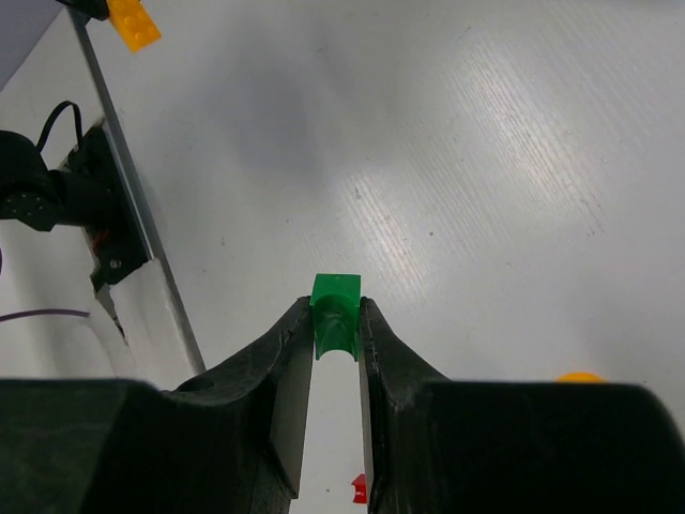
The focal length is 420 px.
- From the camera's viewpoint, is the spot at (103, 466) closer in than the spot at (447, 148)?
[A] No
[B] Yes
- B
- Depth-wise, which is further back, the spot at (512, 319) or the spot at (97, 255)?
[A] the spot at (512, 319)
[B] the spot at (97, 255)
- B
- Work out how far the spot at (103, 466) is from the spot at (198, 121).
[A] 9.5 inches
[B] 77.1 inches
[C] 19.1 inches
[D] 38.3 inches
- C
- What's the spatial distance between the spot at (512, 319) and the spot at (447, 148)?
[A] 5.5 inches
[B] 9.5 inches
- A
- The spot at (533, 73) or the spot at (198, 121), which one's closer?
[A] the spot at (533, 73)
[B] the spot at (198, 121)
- A
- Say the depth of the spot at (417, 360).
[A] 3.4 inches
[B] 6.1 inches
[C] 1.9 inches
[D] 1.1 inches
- A
